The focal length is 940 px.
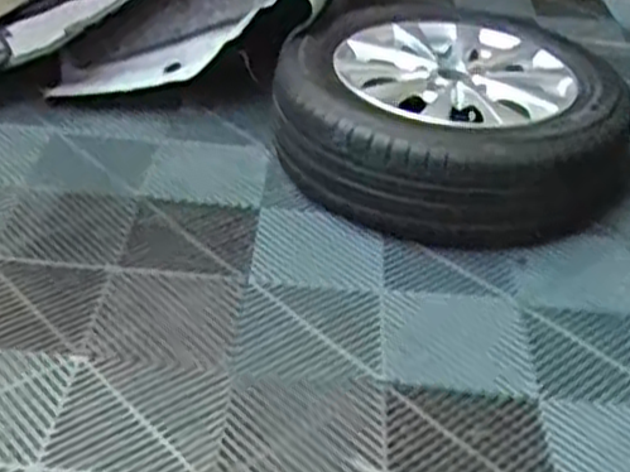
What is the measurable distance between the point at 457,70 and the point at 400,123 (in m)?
0.262

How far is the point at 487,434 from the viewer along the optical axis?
1139 mm

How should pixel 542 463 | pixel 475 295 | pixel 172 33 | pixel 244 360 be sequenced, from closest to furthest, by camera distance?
pixel 542 463 < pixel 244 360 < pixel 475 295 < pixel 172 33

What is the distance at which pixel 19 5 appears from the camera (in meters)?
2.012

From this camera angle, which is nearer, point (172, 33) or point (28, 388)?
point (28, 388)

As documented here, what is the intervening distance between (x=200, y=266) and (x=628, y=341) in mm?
614

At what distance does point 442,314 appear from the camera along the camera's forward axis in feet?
4.296

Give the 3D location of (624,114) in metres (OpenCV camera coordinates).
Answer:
(0.486, -0.192, 1.503)

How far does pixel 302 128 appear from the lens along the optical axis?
1.505 m

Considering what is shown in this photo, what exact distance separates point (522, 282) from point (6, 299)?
0.743 m

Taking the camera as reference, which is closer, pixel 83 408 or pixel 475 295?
pixel 83 408

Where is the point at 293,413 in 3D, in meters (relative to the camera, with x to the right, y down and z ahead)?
(-0.026, 0.216, 1.139)

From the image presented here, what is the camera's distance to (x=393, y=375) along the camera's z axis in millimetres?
1201

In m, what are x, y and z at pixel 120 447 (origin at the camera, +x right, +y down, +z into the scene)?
(-0.232, 0.252, 1.107)

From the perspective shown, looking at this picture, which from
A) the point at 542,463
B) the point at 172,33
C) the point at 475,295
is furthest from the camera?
the point at 172,33

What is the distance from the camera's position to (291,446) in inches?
43.28

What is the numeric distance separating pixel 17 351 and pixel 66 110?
898 mm

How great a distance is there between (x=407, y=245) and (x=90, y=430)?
1.894 feet

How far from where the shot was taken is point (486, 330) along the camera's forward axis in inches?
50.38

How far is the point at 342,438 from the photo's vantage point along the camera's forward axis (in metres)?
1.117

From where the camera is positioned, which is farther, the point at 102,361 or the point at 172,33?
the point at 172,33

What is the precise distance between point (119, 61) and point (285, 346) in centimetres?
92.2

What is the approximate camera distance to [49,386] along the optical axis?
1196mm
